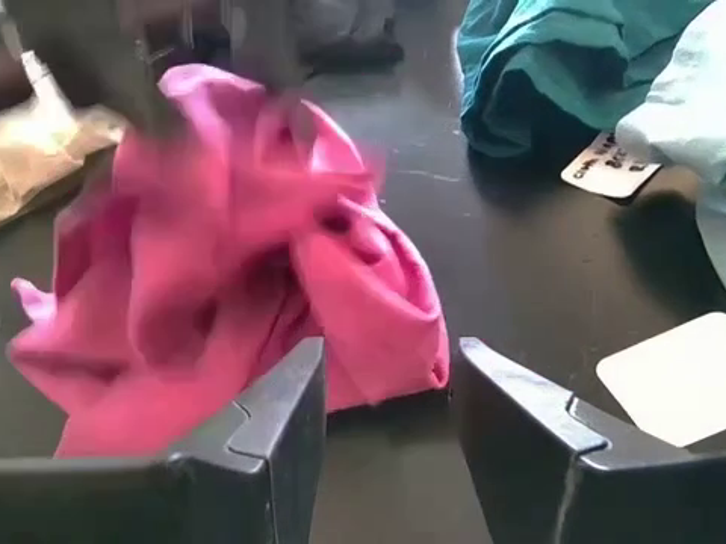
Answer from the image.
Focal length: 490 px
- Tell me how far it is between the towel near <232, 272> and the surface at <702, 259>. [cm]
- 18.0 centimetres
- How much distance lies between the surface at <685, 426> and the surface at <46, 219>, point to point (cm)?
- 41.2 centimetres
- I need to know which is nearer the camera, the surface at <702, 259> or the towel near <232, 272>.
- the towel near <232, 272>
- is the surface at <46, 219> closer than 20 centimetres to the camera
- no
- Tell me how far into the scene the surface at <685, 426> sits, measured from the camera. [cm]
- 15.6 centimetres
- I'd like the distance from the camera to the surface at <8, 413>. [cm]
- 23.5 centimetres
